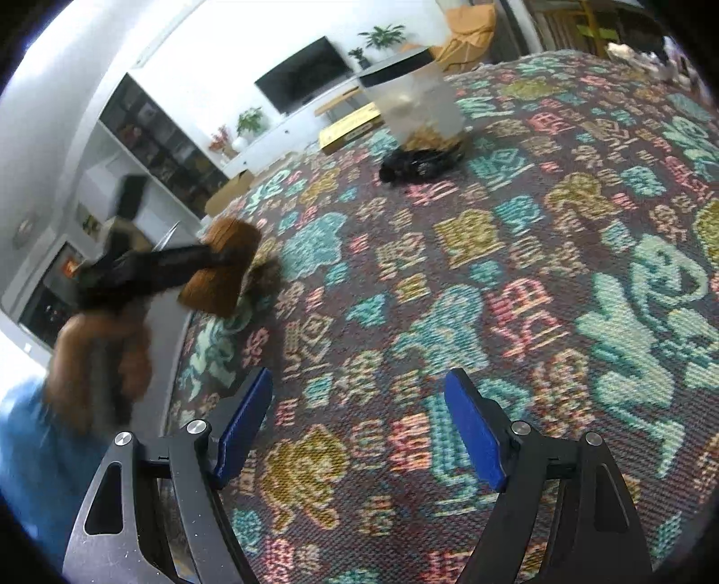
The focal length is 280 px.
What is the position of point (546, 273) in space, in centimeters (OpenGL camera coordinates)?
(11.3, 1.4, -13.7)

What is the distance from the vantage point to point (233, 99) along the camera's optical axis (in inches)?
85.40

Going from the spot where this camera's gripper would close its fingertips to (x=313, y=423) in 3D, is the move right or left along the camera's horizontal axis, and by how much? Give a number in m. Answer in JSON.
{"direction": "left", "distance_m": 0.029}

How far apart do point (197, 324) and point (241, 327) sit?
5.03 inches

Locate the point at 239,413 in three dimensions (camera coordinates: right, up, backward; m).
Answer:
(-0.037, -0.037, -0.079)

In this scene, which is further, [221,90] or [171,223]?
[171,223]

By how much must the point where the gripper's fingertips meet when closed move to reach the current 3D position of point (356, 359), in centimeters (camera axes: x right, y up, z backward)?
(-0.1, -0.4, -5.0)

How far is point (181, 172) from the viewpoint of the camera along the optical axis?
104.14 inches

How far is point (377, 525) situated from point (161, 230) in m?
4.457

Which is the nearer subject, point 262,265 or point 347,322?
point 347,322

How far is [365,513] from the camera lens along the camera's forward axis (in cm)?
11.5

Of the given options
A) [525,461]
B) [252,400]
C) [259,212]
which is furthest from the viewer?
[259,212]

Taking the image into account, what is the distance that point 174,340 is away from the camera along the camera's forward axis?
0.323 meters

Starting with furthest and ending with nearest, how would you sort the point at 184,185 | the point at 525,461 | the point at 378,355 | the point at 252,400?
the point at 184,185 → the point at 378,355 → the point at 252,400 → the point at 525,461

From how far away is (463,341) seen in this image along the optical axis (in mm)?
146

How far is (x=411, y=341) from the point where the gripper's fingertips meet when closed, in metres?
0.050

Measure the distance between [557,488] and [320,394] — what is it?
15.4 centimetres

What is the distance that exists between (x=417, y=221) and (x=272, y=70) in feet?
9.627

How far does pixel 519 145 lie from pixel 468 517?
11.72 inches

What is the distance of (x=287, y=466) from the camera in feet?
0.514

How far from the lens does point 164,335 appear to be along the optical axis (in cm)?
31.1

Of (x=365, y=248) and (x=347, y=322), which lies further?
(x=365, y=248)

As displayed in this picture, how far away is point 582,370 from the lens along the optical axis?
9.8 cm

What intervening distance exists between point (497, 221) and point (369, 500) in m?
0.198

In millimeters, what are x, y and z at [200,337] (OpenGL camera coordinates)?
(-207, -53, -325)

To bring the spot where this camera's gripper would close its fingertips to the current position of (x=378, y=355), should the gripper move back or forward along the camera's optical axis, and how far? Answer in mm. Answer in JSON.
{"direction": "forward", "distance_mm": 44}

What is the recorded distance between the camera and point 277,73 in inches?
78.69
